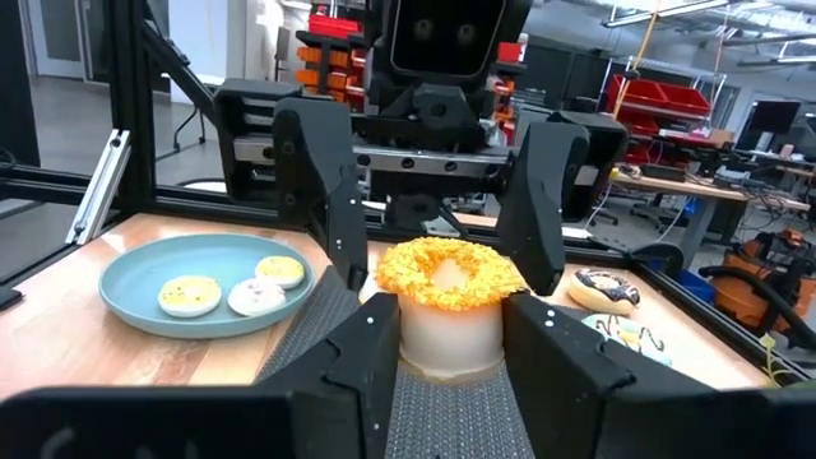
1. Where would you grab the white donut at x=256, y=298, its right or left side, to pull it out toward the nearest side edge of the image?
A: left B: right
A: left
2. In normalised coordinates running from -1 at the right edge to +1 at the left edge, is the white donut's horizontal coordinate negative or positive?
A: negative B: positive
B: positive
